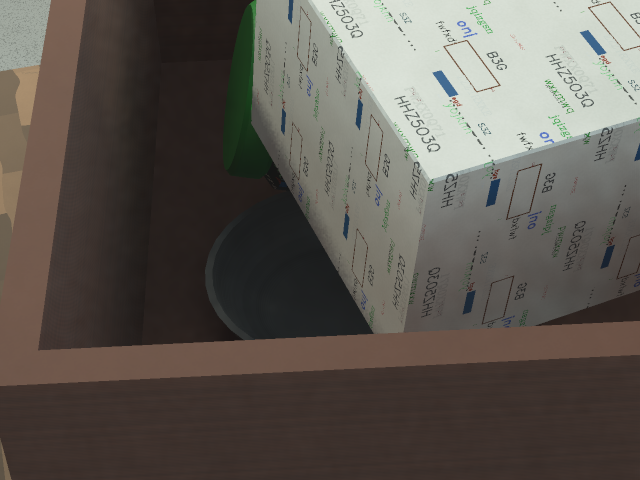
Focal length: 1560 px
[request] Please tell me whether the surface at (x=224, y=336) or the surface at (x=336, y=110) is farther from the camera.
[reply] The surface at (x=224, y=336), it's more distant.
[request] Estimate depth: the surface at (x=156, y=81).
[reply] Looks like 75.1 cm.
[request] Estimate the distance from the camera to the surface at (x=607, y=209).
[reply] Looks like 48.5 cm.
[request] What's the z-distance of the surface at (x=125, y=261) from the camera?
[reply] 59.7 cm from the camera.
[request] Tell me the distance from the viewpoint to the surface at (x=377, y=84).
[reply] Its depth is about 45.9 cm.
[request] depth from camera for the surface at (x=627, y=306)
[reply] Maybe 64.4 cm.
